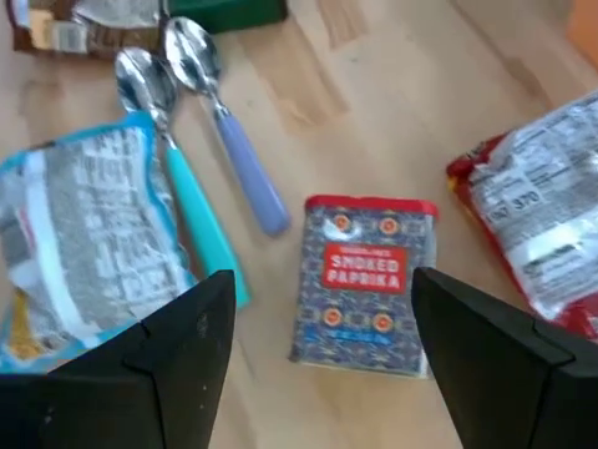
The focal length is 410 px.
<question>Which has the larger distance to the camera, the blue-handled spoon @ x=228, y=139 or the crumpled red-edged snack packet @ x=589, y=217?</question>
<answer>Probably the blue-handled spoon.</answer>
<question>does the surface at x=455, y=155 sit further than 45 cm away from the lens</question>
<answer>no</answer>
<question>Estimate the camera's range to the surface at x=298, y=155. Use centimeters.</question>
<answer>25.9 cm or so.</answer>
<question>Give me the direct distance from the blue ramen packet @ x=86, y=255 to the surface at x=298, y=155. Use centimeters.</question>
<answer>Estimated: 13.5 cm.</answer>
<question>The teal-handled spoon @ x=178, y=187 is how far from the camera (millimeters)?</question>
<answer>I'd say 250 mm.</answer>
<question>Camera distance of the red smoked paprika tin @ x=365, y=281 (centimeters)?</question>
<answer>About 18.8 cm from the camera.</answer>
